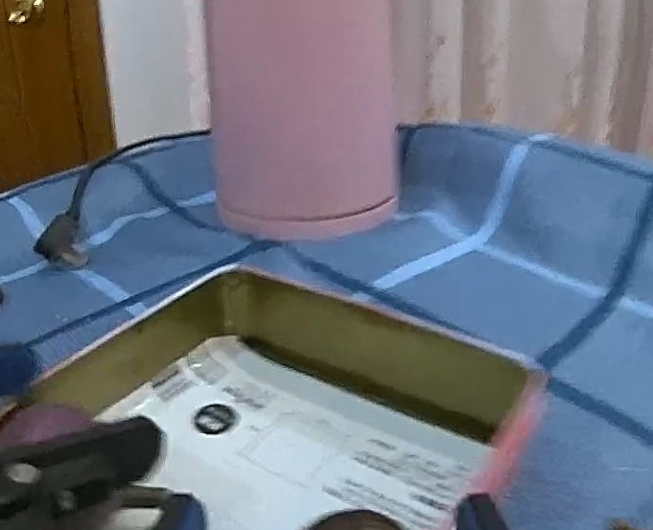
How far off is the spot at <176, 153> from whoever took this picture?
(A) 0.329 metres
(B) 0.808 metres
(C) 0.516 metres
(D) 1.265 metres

(C)

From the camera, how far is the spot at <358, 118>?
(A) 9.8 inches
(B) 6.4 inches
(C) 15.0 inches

(C)

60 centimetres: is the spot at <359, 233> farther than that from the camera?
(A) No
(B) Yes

(A)

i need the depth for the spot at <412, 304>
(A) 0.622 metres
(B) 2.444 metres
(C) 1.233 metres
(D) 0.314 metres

(D)

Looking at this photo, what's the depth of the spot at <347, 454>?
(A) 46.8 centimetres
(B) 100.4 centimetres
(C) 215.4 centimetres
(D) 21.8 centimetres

(D)

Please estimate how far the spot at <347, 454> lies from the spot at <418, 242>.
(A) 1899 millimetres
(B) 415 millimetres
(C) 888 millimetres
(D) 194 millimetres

(D)

